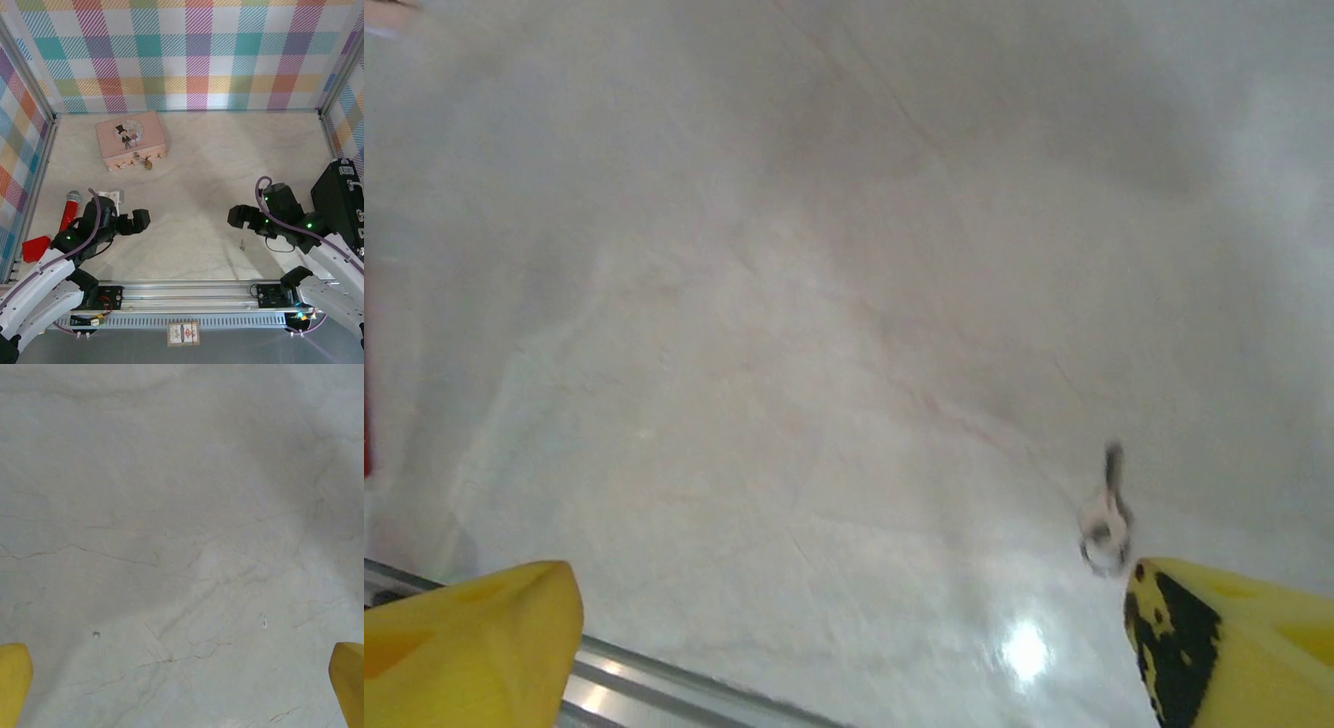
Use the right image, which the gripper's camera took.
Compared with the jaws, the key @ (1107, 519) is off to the right.
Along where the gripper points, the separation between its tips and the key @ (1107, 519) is 89 mm.
